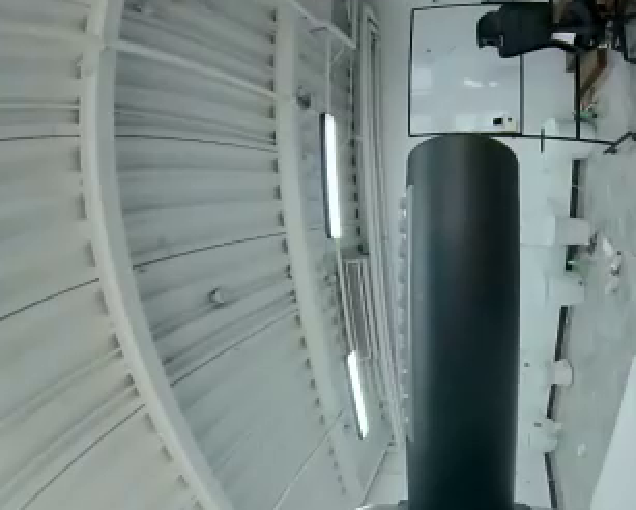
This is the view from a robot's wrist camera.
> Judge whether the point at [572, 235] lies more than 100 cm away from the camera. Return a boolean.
true
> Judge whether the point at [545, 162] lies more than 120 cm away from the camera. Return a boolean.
true
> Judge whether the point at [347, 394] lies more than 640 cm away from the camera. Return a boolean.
false
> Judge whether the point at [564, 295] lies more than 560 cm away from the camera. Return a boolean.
false
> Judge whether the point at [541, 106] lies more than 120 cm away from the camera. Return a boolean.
true
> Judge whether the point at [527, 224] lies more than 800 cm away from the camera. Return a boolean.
false
